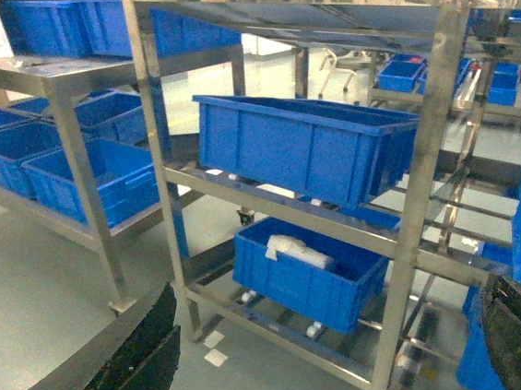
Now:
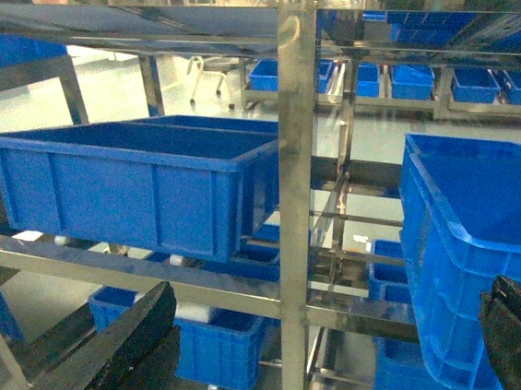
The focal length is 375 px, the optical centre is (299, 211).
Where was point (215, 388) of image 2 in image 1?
[319, 326]
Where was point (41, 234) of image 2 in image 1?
[221, 171]
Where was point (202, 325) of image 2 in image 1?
[318, 269]
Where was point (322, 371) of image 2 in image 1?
[412, 341]
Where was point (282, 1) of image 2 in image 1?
[444, 2]
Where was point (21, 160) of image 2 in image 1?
[219, 114]
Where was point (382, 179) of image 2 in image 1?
[503, 178]
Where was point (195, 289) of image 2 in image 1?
[330, 223]
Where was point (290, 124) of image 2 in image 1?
[433, 95]
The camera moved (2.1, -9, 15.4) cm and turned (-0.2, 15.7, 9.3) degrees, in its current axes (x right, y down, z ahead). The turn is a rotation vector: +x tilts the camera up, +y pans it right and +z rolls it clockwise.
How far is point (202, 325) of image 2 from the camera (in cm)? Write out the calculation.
Match in image 1: (318, 269)
Lens distortion: small
Without the rotation = (318, 269) rotated by (0.2, -15.7, -9.3) degrees = (224, 273)
Shift in y = 273 - 325 = -52 px
Pixels from centre = 273 - 211 = 62 px
Depth = (focal length · move down - pixels from centre · move ahead) / shift = (375 · (-9) - 62 · 15.4) / (-52) = (-3375 - 954.8) / (-52) = -4329.8 / (-52) = 83.3 cm
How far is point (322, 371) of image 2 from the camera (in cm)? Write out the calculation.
Match in image 1: (412, 341)
Lens distortion: small
Without the rotation = (412, 341) rotated by (0.2, -15.7, -9.3) degrees = (325, 322)
Shift in y = 322 - 371 = -49 px
Pixels from centre = 322 - 211 = 111 px
Depth = (focal length · move down - pixels from centre · move ahead) / shift = (375 · (-9) - 111 · 15.4) / (-49) = (-3375 - 1709.4) / (-49) = -5084.4 / (-49) = 103.8 cm
